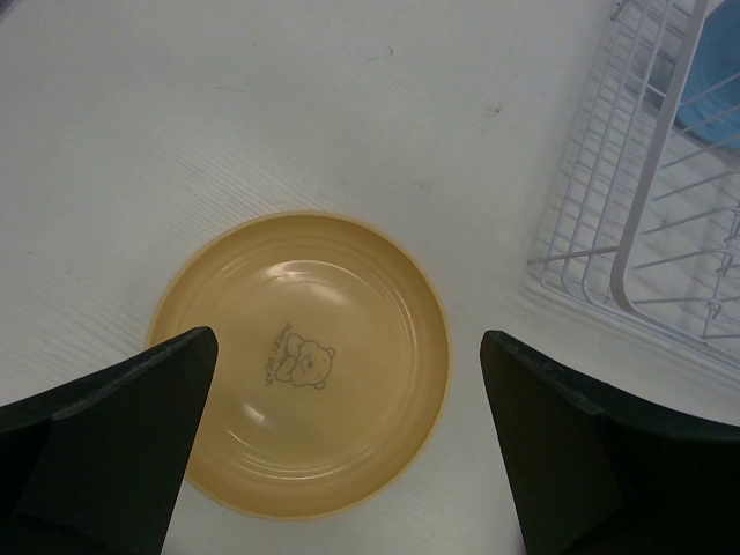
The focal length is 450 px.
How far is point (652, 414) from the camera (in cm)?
7.8
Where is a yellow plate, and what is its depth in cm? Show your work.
Pixel: (325, 317)
Edges: (263, 217), (347, 506)
Size in pixels = sqrt((347 - 263)^2 + (506 - 217)^2) = 301 px
Actual size ≈ 19.9 cm
Distance = focal length * actual size / size in pixels = 450 * 19.9 / 301 = 29.8 cm
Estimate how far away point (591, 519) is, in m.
0.078
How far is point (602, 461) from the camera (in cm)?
7.4
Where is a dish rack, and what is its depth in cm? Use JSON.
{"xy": [653, 257], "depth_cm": 39.4}
